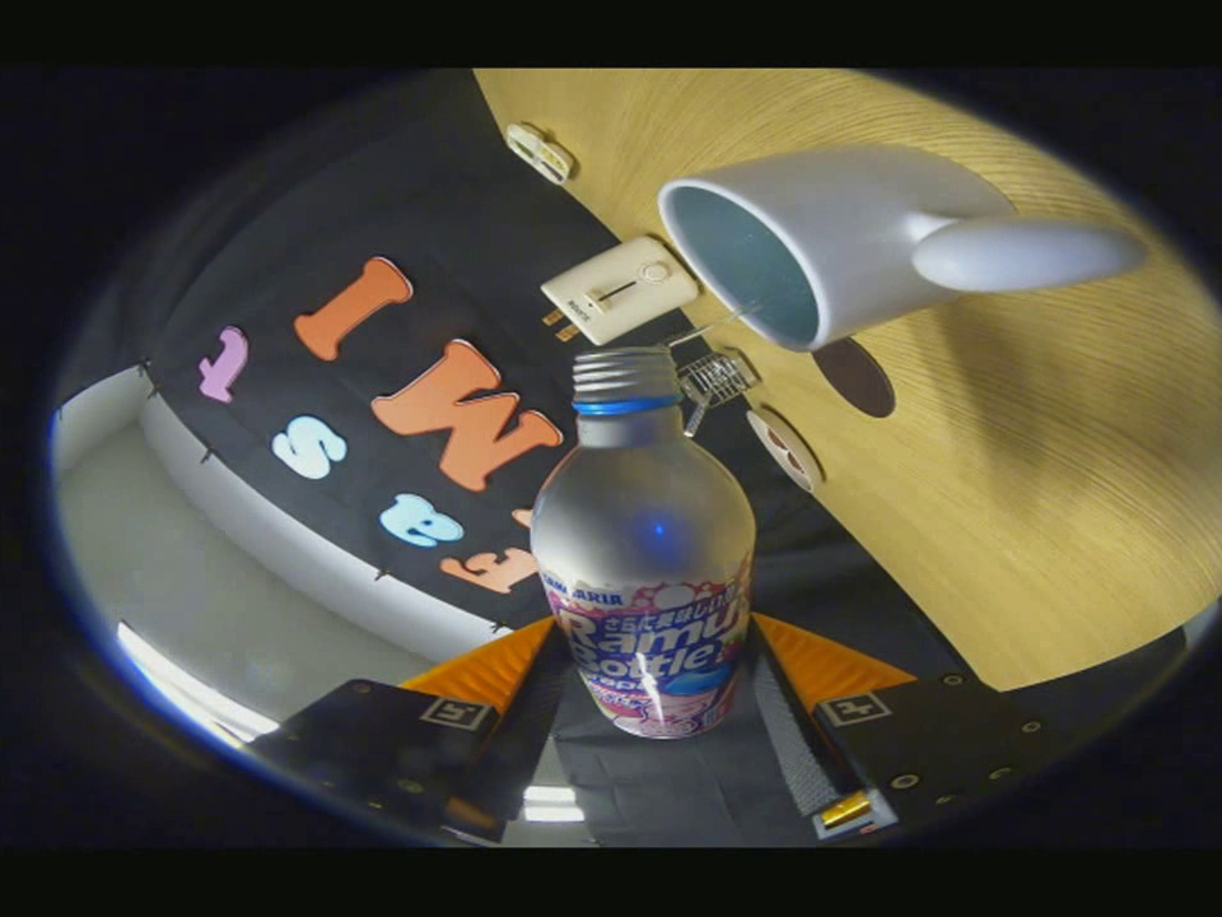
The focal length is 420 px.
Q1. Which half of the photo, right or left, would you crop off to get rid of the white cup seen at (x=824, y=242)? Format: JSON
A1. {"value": "right"}

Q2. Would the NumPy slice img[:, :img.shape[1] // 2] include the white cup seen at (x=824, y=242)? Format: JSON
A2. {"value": "no"}

